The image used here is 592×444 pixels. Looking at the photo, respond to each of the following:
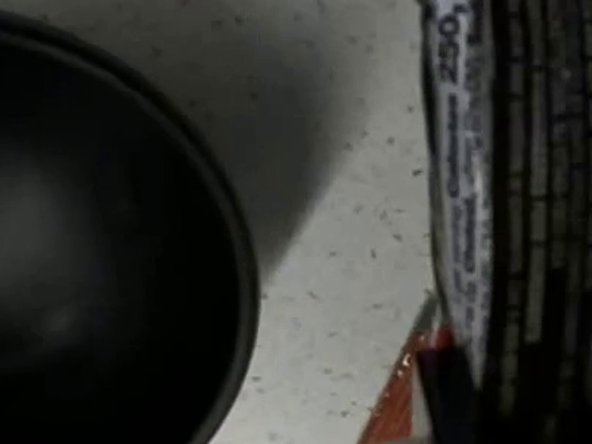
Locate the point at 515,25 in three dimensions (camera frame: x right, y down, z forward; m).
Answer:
(0.026, -0.023, 0.128)

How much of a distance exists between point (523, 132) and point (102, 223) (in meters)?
0.148

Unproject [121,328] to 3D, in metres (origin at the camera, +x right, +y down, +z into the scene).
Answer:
(-0.042, 0.026, 0.262)

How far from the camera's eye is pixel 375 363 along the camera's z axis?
1.021ft

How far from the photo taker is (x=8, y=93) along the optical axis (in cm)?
23.9

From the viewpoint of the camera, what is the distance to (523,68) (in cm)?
12.9

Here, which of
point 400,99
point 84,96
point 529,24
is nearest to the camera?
point 529,24

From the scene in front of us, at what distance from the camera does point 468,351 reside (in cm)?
14.7

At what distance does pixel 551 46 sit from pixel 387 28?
0.143 meters

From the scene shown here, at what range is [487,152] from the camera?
133 millimetres

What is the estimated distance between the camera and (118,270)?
10.31 inches

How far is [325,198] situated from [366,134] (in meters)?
0.020

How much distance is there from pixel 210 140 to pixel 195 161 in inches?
2.68

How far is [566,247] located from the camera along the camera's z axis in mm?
137

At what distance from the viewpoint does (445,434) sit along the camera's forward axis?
0.136 metres

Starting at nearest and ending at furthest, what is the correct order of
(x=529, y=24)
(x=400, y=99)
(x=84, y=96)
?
(x=529, y=24), (x=84, y=96), (x=400, y=99)

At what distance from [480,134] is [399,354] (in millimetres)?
186

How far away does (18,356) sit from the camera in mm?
267

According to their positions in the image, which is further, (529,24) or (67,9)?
(67,9)

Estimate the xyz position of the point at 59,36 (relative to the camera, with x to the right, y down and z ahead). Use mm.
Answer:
(-40, -32, 189)
